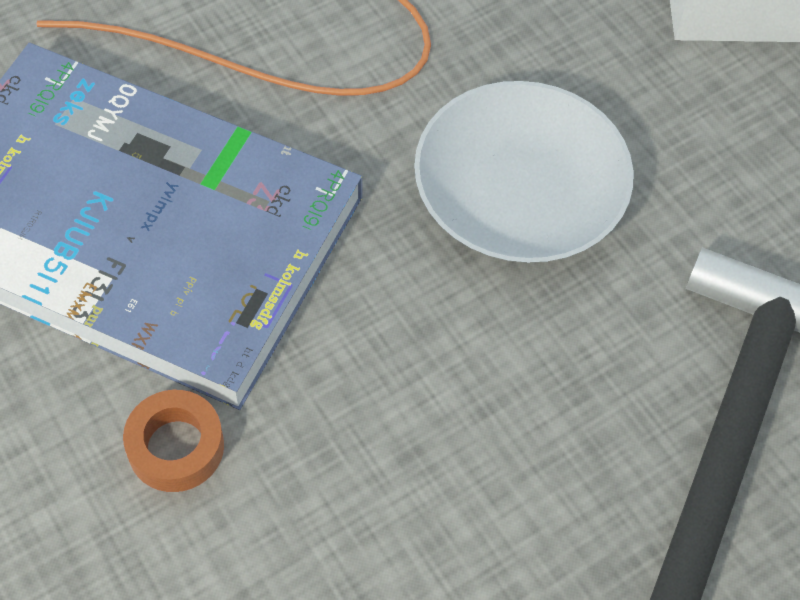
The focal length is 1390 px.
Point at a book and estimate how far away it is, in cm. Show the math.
Position in the image: (157, 224)
Opposite edges: (96, 346), (193, 108)
Span in the image = sqrt((193 - 96)^2 + (346 - 108)^2) = 257 px
Actual span ≈ 16.5 cm
Distance from the camera = focal length * actual span / span in the image = 1390 * 16.5 / 257 = 89.2 cm
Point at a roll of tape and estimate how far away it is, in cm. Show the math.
Position in the image: (161, 415)
Opposite edges: (161, 392), (185, 489)
Span in the image = sqrt((185 - 161)^2 + (489 - 392)^2) = 100 px
Actual span ≈ 5.7 cm
Distance from the camera = focal length * actual span / span in the image = 1390 * 5.7 / 100 = 79.2 cm
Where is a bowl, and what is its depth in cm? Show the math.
Position in the image: (524, 171)
Opposite edges: (415, 171), (632, 171)
Span in the image = 632 - 415 = 217 px
Actual span ≈ 13.4 cm
Distance from the camera = focal length * actual span / span in the image = 1390 * 13.4 / 217 = 85.8 cm
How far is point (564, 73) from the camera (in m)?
0.930
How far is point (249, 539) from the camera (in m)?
0.765
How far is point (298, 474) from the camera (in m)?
0.785
